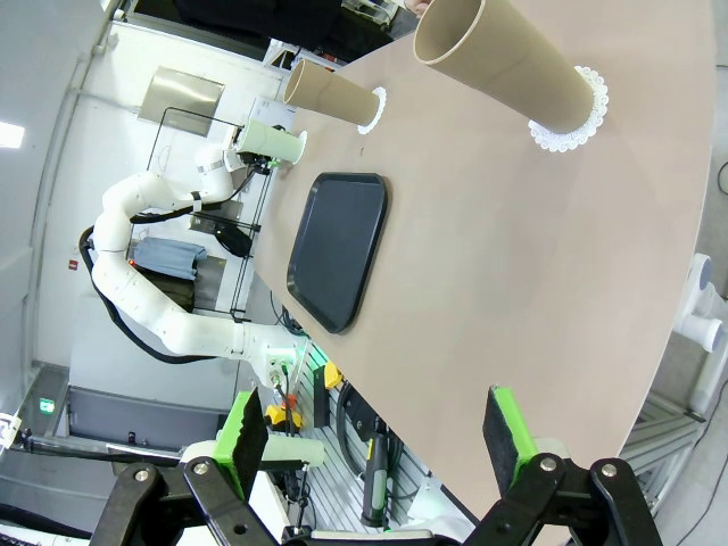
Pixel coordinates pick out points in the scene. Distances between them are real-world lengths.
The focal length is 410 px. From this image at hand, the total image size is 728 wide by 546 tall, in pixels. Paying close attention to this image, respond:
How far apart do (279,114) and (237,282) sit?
1933 mm

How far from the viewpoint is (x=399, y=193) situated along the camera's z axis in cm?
58.4

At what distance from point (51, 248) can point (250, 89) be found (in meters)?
2.771

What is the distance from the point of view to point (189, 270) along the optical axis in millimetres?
4114

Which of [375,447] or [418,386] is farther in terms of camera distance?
[375,447]

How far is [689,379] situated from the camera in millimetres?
793

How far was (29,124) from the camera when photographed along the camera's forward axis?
2.292 meters

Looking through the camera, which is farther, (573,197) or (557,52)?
(573,197)

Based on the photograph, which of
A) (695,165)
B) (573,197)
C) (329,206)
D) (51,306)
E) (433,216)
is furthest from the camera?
(51,306)

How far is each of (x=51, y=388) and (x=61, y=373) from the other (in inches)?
11.83

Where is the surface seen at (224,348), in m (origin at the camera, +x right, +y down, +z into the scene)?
(-0.389, 0.174, 1.078)

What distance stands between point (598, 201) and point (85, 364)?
506.6 centimetres

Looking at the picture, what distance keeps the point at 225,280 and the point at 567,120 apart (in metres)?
4.516

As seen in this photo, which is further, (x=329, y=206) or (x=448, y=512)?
(x=329, y=206)

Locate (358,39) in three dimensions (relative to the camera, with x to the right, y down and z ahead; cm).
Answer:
(-4.7, -157.6, 231.5)

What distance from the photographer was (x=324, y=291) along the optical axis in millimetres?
733

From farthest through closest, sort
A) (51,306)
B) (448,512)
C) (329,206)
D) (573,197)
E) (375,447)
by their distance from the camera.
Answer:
(51,306), (329,206), (375,447), (448,512), (573,197)

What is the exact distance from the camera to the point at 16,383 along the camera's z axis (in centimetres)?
299.0

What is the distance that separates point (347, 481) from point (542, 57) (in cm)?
84.7

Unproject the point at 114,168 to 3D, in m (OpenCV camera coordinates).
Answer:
(-2.615, -1.207, 3.600)

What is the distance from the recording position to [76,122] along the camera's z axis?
3.250m

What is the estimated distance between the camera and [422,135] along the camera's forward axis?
0.560 m

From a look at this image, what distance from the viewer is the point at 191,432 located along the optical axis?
15.153 ft
